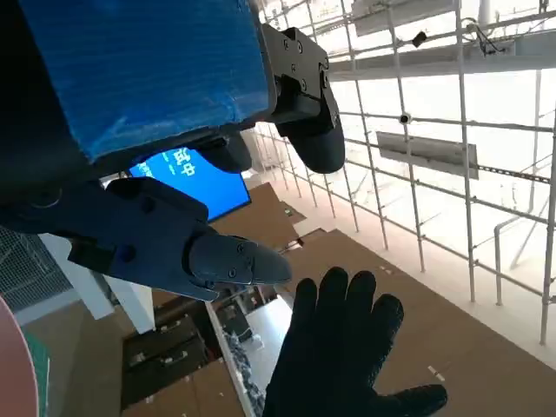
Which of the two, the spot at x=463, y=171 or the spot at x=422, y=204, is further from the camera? spot at x=422, y=204
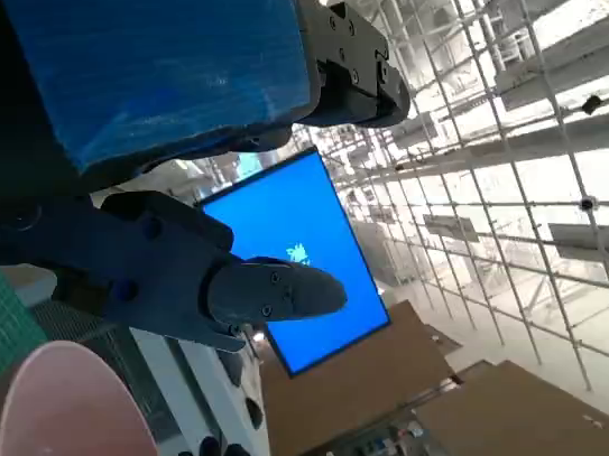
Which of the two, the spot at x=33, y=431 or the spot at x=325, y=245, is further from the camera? spot at x=325, y=245
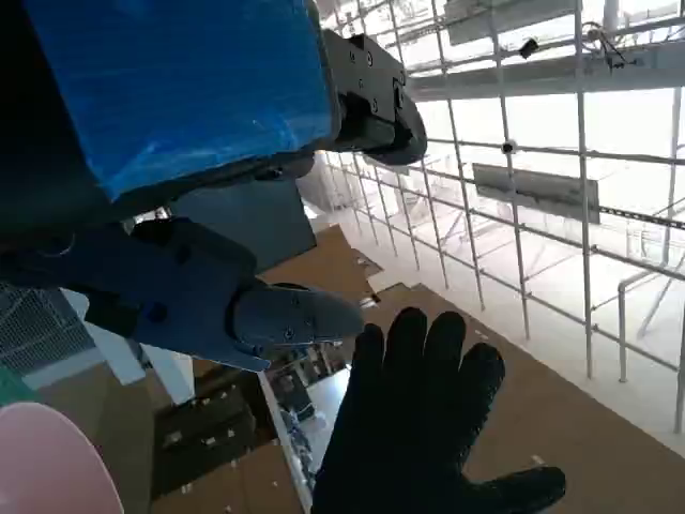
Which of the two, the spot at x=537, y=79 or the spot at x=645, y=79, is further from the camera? spot at x=537, y=79
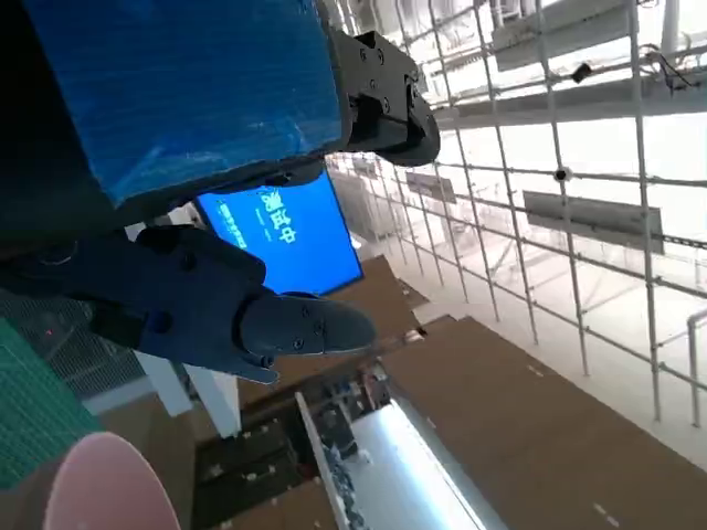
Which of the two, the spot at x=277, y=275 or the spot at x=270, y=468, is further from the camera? spot at x=270, y=468
